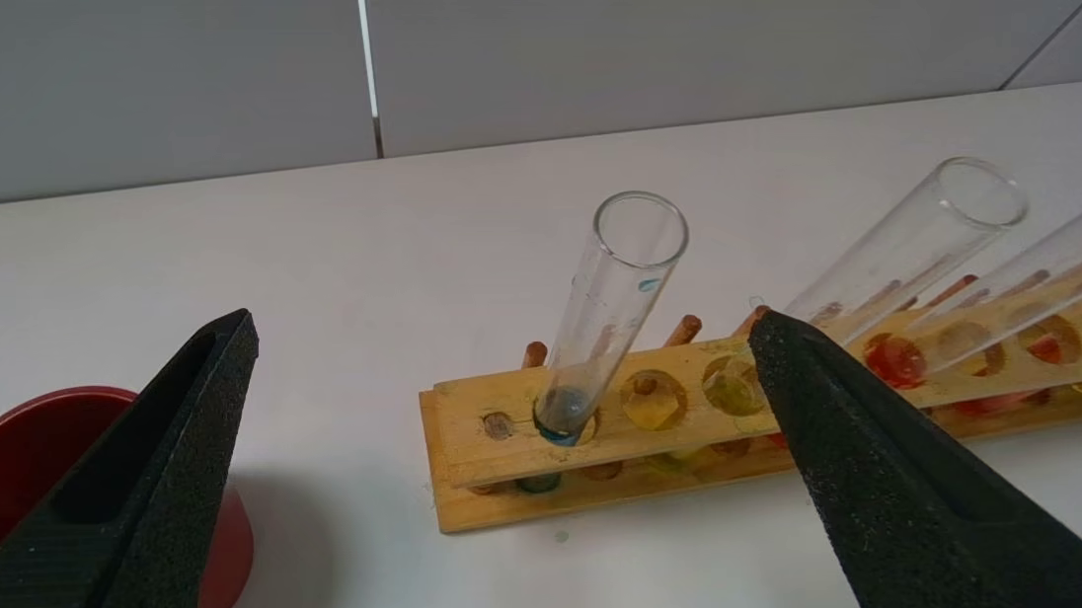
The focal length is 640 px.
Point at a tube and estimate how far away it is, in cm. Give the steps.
Position in the image: (965, 205)
Edges: (881, 219), (928, 285)
Size in the image = sqrt((928 - 881)**2 + (285 - 219)**2) = 81 px
Physical size ~ 1.8 cm
Distance = focal length * physical size / size in the image = 640 * 1.8 / 81 = 14.2 cm
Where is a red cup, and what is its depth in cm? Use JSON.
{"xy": [17, 457], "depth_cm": 21.2}
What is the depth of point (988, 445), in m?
0.305
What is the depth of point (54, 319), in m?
0.328
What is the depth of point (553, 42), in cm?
32.7
